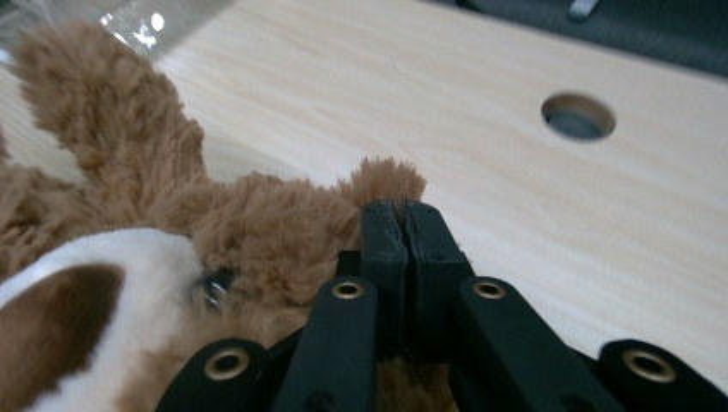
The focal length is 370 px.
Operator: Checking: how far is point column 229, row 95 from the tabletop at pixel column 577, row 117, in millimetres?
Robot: Around 268 millimetres
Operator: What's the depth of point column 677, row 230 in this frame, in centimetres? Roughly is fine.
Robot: Around 21 centimetres
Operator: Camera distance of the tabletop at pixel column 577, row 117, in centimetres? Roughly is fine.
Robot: Around 27 centimetres
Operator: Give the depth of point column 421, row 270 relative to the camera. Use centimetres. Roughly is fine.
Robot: Around 8 centimetres
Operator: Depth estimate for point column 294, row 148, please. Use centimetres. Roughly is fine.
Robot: Around 27 centimetres
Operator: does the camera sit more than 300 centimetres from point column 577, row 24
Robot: No
